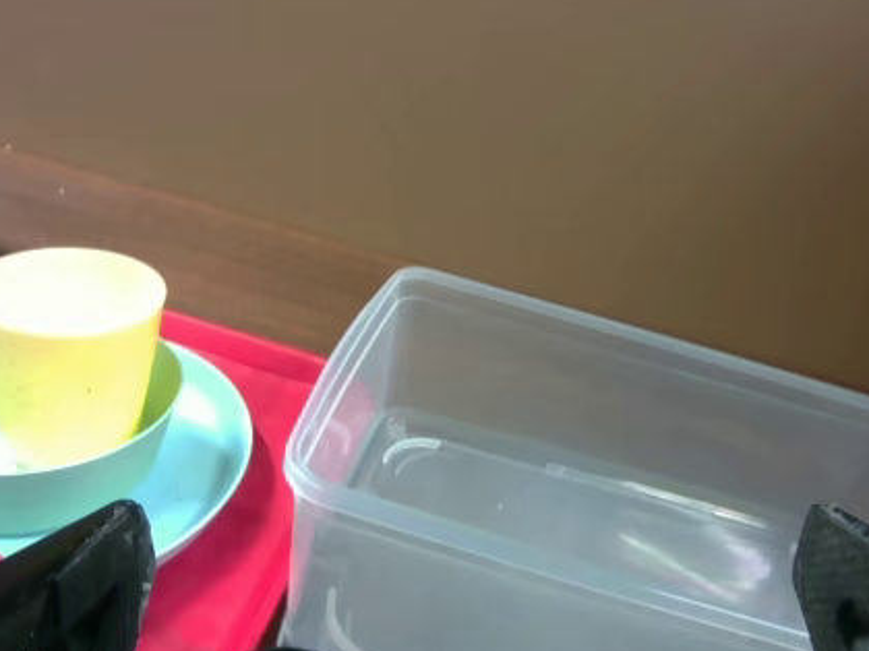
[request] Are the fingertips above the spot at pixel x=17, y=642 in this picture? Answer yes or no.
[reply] Yes.
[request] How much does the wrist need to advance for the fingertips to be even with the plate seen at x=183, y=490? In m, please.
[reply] 0.169 metres in the pointing direction.
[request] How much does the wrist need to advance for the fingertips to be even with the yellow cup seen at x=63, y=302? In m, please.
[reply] 0.179 metres in the pointing direction.
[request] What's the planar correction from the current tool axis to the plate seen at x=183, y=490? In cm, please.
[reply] Shift 13.5 centimetres left and 14.1 centimetres down.
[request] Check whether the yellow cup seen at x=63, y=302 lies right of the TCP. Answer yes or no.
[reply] no
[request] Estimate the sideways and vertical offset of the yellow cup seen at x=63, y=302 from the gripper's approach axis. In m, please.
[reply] Move 0.173 metres left and 0.050 metres down.
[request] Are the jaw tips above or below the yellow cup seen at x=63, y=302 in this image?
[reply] In the image, the jaw tips are below the yellow cup seen at x=63, y=302.
